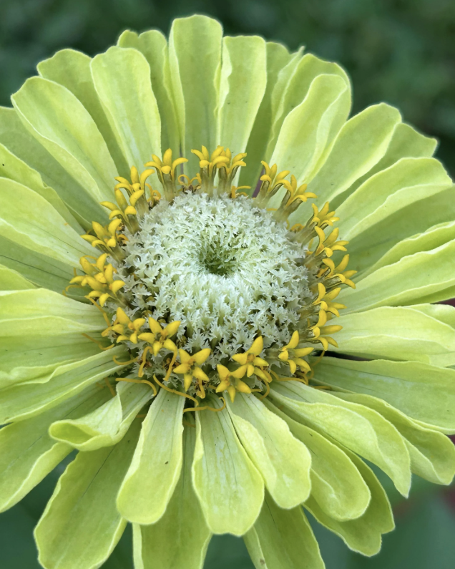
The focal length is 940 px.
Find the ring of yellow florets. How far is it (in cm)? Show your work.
Pixel: (169, 331)
Opposite edges: (83, 258), (336, 315)
Apparent span = √((336 - 83)² + (315 - 258)²) = 259 px
Real span ≈ 3.5 cm
Distance = focal length · real span / apparent span = 940 · 3.5 / 259 = 12.7 cm
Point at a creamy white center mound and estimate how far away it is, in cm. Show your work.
Pixel: (217, 272)
Opposite edges: (129, 235), (300, 308)
Apparent span = √((300 - 129)² + (308 - 235)²) = 186 px
Real span ≈ 2.5 cm
Distance = focal length · real span / apparent span = 940 · 2.5 / 186 = 12.6 cm
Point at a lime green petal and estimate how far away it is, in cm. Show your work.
Pixel: (196, 81)
Opposite edges: (194, 16), (196, 169)
Apparent span = √((196 - 194)² + (169 - 16)²) = 153 px
Real span ≈ 2.3 cm
Distance = focal length · real span / apparent span = 940 · 2.3 / 153 = 14.1 cm
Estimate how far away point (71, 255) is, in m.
0.13
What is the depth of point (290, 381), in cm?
12.7
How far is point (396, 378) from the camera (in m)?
0.13
